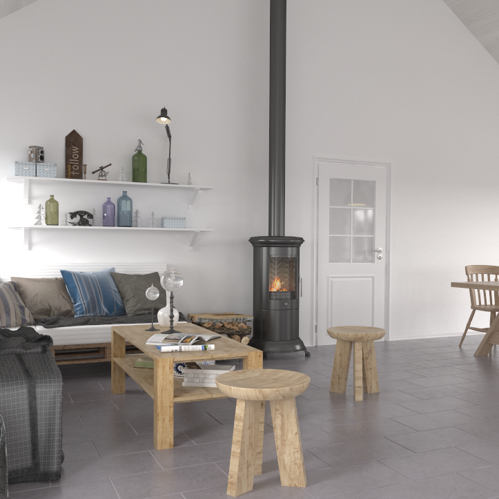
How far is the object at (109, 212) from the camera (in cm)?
559.8
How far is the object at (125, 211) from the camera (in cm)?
565.2
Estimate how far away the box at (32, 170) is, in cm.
537.4
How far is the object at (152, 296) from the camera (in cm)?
431.4
